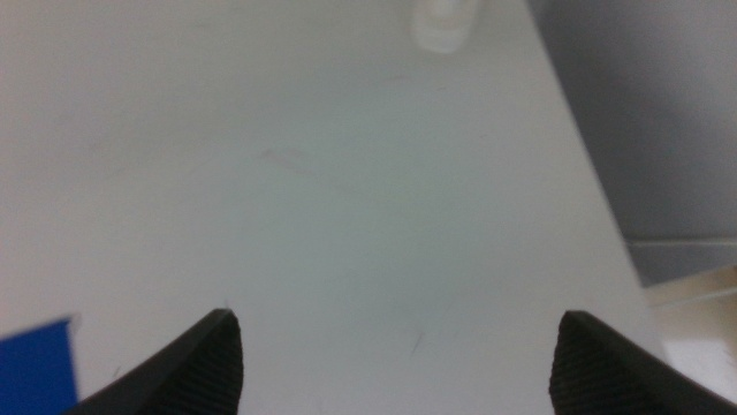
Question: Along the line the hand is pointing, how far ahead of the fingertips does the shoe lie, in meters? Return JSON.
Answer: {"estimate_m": 0.350}

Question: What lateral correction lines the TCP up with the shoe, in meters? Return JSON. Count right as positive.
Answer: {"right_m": 0.053}

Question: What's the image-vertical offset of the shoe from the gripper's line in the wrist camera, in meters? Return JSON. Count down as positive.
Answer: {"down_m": -0.062}

